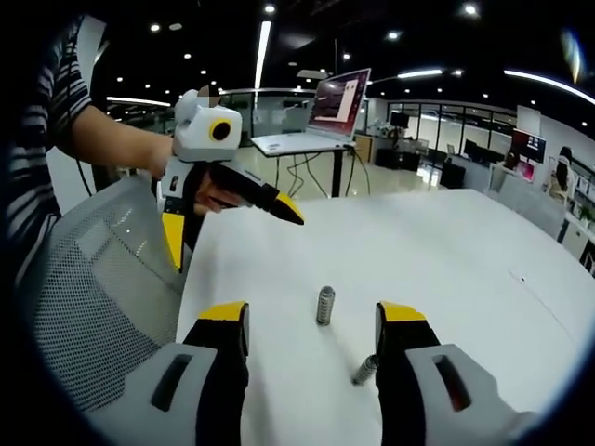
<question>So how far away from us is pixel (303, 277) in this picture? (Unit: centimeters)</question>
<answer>27.8 cm</answer>
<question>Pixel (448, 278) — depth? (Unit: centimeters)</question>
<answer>25.6 cm</answer>
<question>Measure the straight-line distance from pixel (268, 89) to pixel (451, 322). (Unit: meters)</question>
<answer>5.963 m</answer>
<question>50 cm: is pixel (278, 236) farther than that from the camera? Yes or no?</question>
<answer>no</answer>
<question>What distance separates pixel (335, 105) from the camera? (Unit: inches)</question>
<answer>23.0 in</answer>
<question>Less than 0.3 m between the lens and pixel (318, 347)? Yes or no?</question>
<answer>yes</answer>
